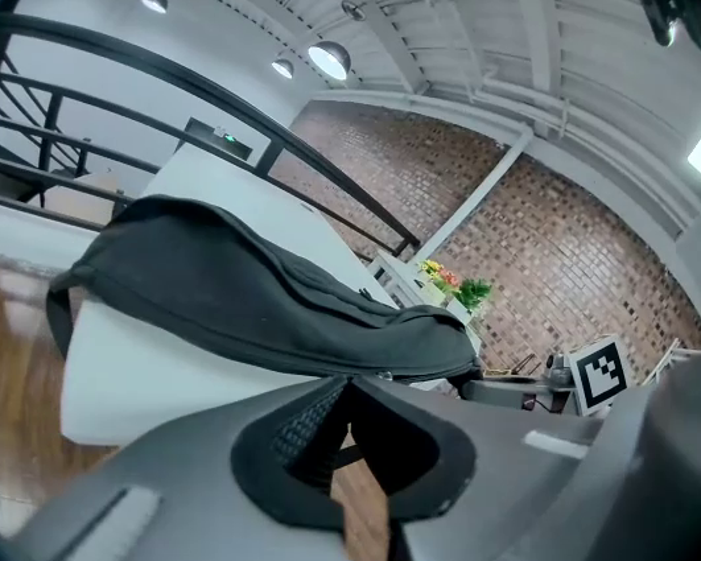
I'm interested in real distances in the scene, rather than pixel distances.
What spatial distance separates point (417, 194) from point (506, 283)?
1307 mm

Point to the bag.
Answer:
(258,304)

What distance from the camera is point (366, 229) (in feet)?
8.053

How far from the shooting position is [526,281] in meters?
1.315

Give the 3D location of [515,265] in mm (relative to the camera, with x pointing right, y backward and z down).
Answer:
(1370, -1385, -122)

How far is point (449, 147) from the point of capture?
1908mm

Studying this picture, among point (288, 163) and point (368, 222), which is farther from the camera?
point (288, 163)

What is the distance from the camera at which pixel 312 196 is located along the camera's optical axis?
11.009 feet

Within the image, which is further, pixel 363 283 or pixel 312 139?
pixel 312 139

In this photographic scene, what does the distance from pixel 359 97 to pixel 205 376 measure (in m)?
4.594

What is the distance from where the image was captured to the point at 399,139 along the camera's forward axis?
2372 millimetres

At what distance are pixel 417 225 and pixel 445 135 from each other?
122.9 cm

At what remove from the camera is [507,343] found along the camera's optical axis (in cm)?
132.8

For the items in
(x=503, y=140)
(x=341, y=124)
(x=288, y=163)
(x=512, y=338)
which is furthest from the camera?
(x=288, y=163)

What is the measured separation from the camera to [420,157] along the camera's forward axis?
212.9 cm

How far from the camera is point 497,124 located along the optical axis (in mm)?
1510

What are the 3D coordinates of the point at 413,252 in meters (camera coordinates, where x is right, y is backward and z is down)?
(0.646, -1.972, -0.284)

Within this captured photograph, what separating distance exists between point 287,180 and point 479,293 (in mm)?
4488
